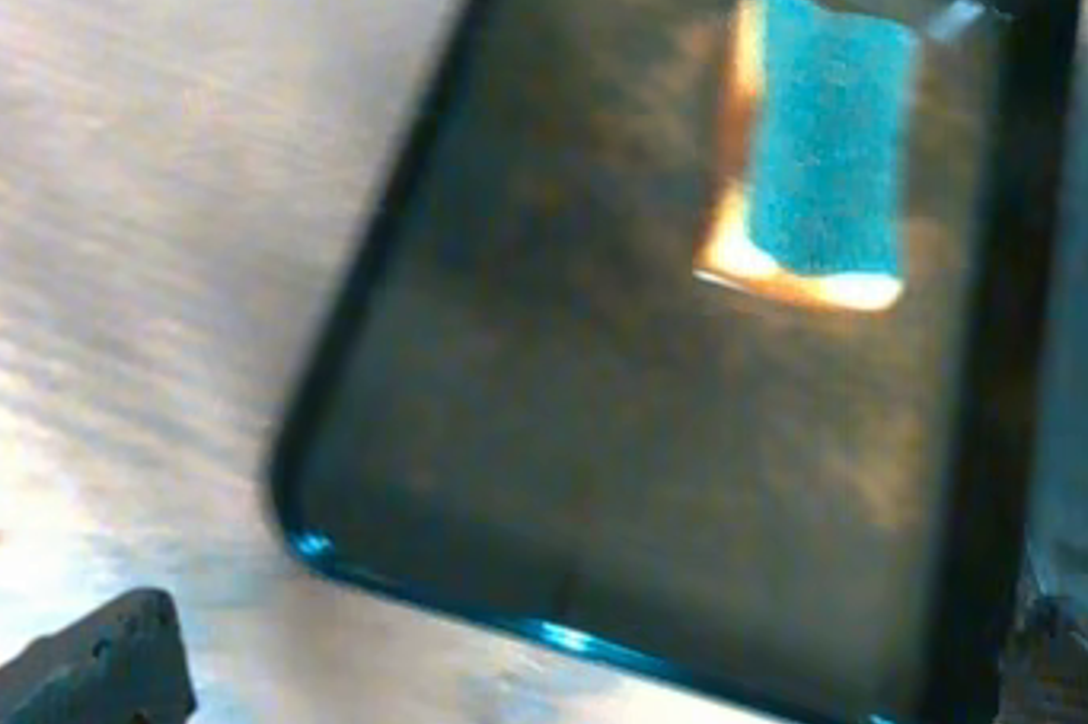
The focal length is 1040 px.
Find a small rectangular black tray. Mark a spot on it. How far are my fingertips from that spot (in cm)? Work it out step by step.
Where the fingertips would meet: pixel (587, 650), depth ≈ 9.5 cm
Small rectangular black tray: pixel (658, 470), depth ≈ 28.1 cm
Ahead = object depth - fingertip depth = 28.1 - 9.5 = 18.6 cm
Right of the fingertips ≈ 1.7 cm
Down from the fingertips ≈ 1.7 cm
Straight-line distance = √(ahead² + right² + down²) = √(18.6² + 1.7² + 1.7²) = 18.8 cm
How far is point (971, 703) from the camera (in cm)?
26.4
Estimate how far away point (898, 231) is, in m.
0.328
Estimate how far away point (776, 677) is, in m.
0.270
